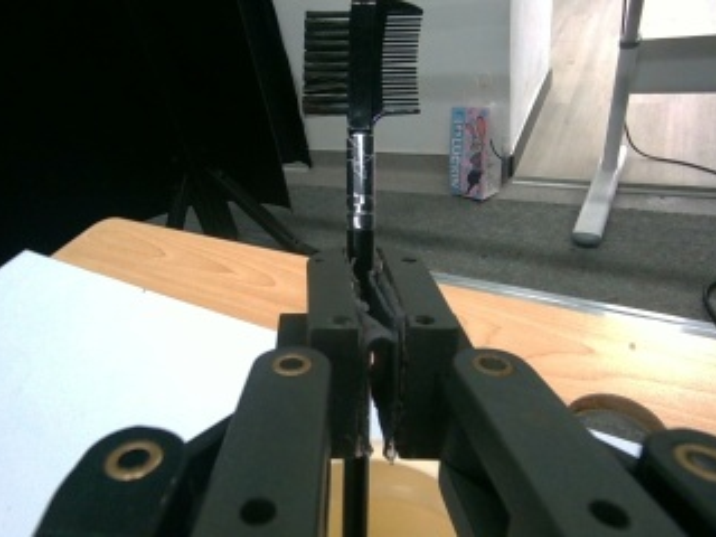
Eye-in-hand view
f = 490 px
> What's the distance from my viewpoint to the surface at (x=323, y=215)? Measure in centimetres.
around 165 centimetres
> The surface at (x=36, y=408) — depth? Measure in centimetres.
around 31 centimetres
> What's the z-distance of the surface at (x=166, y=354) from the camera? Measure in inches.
around 13 inches
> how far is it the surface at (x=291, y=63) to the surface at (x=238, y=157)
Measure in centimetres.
around 49 centimetres
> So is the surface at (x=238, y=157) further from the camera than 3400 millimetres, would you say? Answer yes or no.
no
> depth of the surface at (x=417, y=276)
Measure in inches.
around 4 inches
